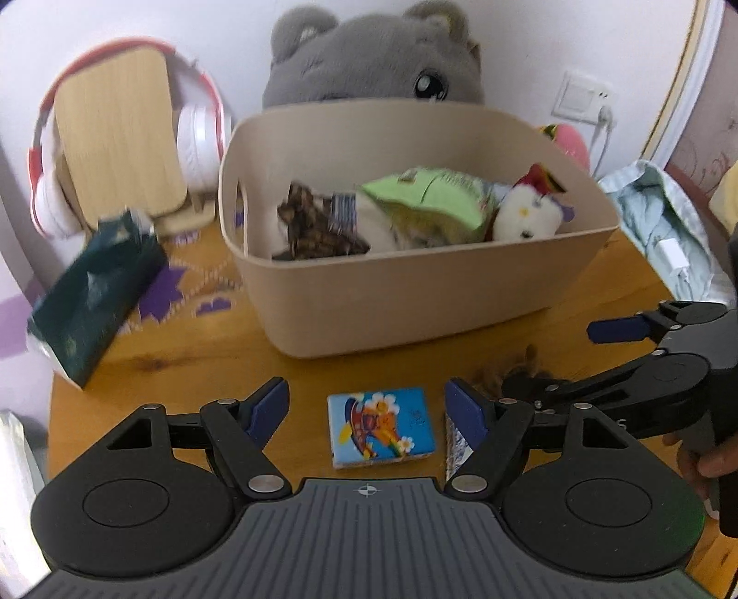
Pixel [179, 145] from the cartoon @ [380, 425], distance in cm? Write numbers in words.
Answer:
thirty-one centimetres
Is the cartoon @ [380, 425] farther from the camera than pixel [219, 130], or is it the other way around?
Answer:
pixel [219, 130]
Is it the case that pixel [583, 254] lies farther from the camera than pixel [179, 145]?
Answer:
no
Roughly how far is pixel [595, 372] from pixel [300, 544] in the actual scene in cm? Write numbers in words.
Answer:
thirty-four centimetres
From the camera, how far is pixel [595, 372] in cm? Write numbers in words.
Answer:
twenty-nine centimetres
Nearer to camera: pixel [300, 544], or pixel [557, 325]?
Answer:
pixel [300, 544]
